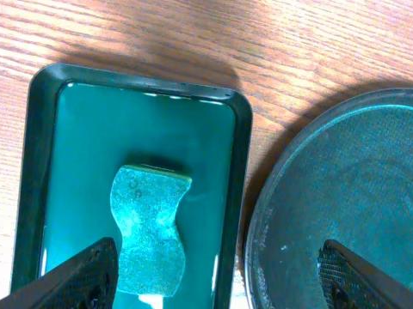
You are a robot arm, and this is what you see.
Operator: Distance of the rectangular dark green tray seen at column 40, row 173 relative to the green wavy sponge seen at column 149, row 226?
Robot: 10.9 centimetres
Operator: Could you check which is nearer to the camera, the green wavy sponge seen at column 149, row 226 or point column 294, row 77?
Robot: the green wavy sponge seen at column 149, row 226
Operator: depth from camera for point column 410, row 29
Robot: 31.4 centimetres
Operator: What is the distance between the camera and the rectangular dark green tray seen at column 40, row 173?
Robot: 25.6 centimetres
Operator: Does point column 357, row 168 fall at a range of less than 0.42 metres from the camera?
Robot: yes
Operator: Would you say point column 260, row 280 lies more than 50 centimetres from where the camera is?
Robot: no
